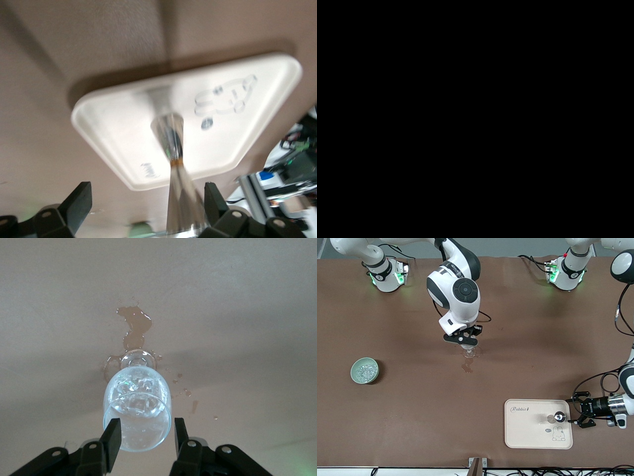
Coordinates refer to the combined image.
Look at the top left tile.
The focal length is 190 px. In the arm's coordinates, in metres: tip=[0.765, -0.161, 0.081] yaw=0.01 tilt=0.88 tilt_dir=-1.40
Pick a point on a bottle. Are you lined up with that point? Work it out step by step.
Bottle: at (173, 144)
Spot straight below the gripper: (135, 118)
Error right in the image ≈ 0.035 m
Error up in the image ≈ -0.014 m
Image right, in the arm's axes = (cos(yaw), sin(yaw)) = (cos(0.01), sin(0.01)) = (1.000, 0.010)
Image up, in the arm's axes = (-sin(yaw), cos(yaw)) = (-0.010, 1.000)
Move = error right · image right + error up · image up = 0.035 · (1.000, 0.010) + (-0.014) · (-0.010, 1.000) = (0.035, -0.014) m
Target = tip + move = (0.765, -0.161) + (0.035, -0.014) = (0.800, -0.175) m
Length of the move = √(0.035² + (-0.014)²) = 0.038 m
Lined up (within 0.02 m)? 0.038 ≥ 0.02, so no
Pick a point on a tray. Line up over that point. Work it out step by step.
Tray: at (98, 118)
Spot straight below the gripper: (135, 118)
Error right in the image ≈ -0.037 m
Error up in the image ≈ 0.010 m
Image right, in the arm's axes = (cos(yaw), sin(yaw)) = (cos(0.01), sin(0.01)) = (1.000, 0.010)
Image up, in the arm's axes = (-sin(yaw), cos(yaw)) = (-0.010, 1.000)
Move = error right · image right + error up · image up = -0.037 · (1.000, 0.010) + 0.010 · (-0.010, 1.000) = (-0.037, 0.010) m
Target = tip + move = (0.765, -0.161) + (-0.037, 0.010) = (0.728, -0.151) m
Length of the move = √((-0.037)² + 0.010²) = 0.038 m
Lined up already (within 0.02 m)? 0.038 ≥ 0.02, so no
